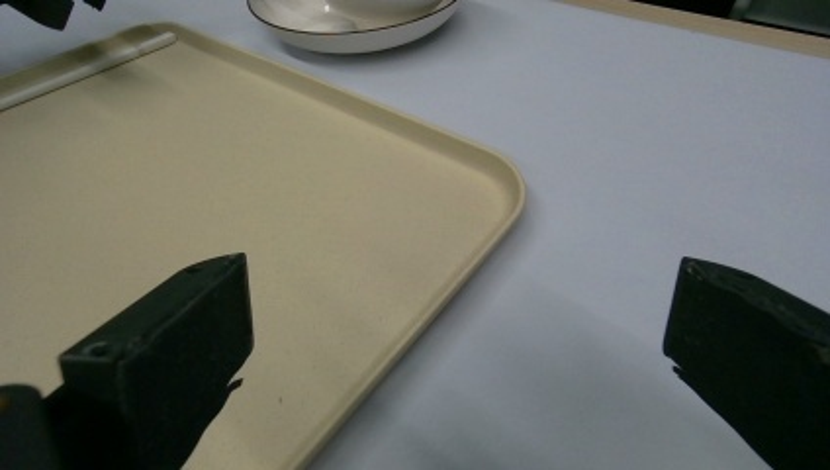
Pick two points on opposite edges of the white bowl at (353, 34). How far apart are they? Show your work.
Real size: about 12.4 cm
Edge pixels: (273, 26), (439, 26)
Size in the image = 439 - 273 = 166 px
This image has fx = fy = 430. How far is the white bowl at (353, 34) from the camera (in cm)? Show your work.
Depth = focal length * real size / size in the image = 430 * 12.4 / 166 = 32.1 cm
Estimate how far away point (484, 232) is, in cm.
20.5
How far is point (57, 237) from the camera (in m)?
0.221
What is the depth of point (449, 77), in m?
0.306
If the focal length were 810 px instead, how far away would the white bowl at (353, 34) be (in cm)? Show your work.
Depth = focal length * real size / size in the image = 810 * 12.4 / 166 = 60.5 cm
